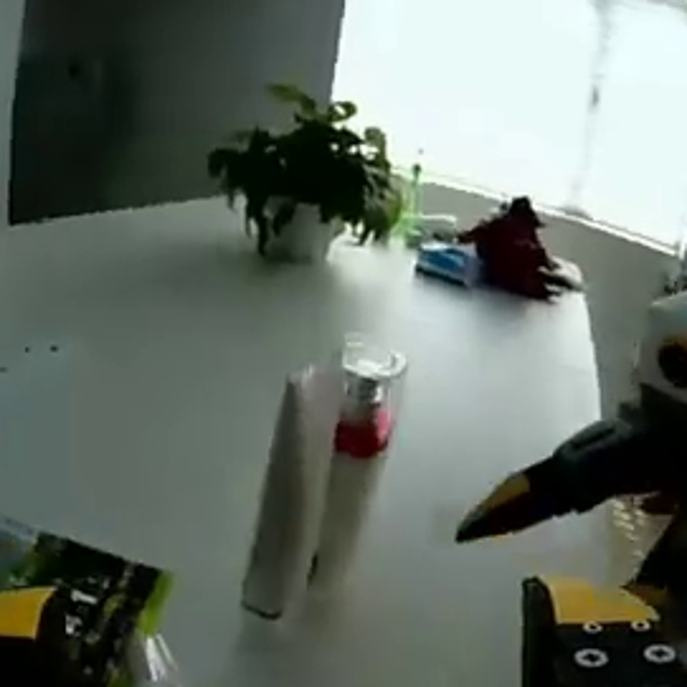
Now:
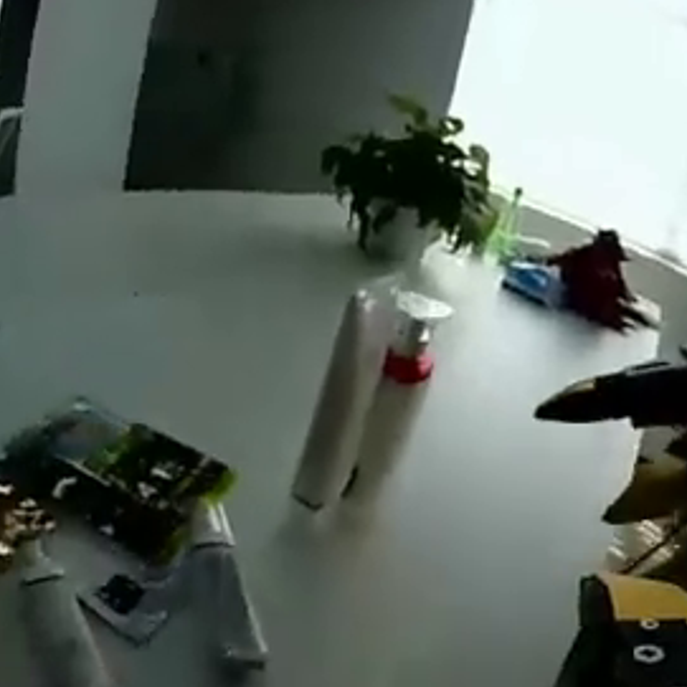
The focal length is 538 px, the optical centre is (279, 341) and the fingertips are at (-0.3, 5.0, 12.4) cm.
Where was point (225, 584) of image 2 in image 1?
out of view
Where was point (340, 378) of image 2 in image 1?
[287, 466]
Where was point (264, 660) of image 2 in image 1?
out of view
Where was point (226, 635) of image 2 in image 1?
out of view
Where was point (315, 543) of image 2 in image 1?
[282, 647]
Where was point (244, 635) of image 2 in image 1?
out of view
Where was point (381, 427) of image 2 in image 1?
[338, 508]
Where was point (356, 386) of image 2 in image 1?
[306, 473]
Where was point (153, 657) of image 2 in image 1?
out of view
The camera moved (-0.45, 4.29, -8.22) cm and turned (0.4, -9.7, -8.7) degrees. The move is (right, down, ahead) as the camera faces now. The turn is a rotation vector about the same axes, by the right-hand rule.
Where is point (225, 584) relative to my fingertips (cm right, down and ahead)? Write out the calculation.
Same point in image 1: out of view, so can't triangulate
Estimated depth ≈ 27.7 cm
Right of the camera ≈ -3.0 cm
Down from the camera ≈ 13.5 cm
From the fingertips = (right, down, depth) - fingertips = (-3.0, 13.5, 27.7) - (-0.3, 5.0, 12.4) = (-2.7, 8.5, 15.3) cm
Would the fingertips close on that exact spot? no
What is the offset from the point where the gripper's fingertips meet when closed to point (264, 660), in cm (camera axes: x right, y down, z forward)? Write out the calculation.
Same point in image 1: out of view, so can't triangulate
Estimated depth ≈ 23.8 cm
Right of the camera ≈ -0.7 cm
Down from the camera ≈ 16.1 cm
From the fingertips = (right, down, depth) - fingertips = (-0.7, 16.1, 23.8) - (-0.3, 5.0, 12.4) = (-0.4, 11.1, 11.4) cm
Would the fingertips close on that exact spot? no
